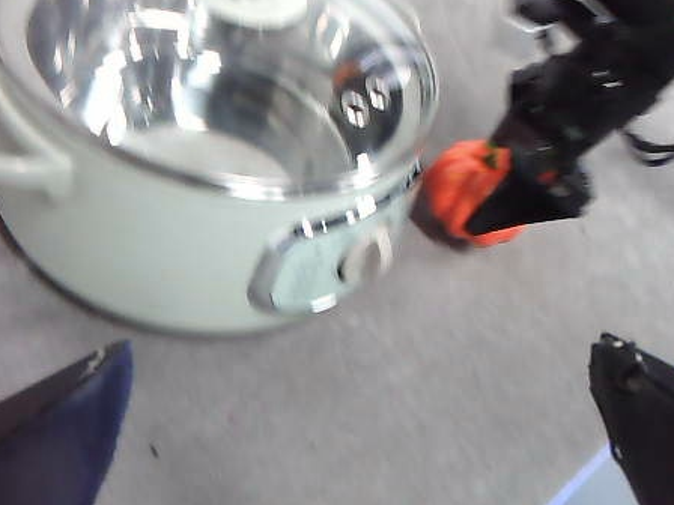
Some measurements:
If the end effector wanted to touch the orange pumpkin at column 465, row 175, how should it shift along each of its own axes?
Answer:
It's 7.2 centimeters to the right, 6.6 centimeters down and 34.9 centimeters forward.
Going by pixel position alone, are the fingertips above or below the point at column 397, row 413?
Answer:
The fingertips appear above the point at column 397, row 413 in the photo.
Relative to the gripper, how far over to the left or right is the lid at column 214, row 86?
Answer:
About 10.9 centimeters to the left, I think.
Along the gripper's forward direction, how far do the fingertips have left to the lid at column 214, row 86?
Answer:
Roughly 38.3 centimeters.
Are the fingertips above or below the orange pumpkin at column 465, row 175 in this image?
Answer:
In the image, the fingertips are below the orange pumpkin at column 465, row 175.
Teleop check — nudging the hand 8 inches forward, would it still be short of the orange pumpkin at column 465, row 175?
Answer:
yes
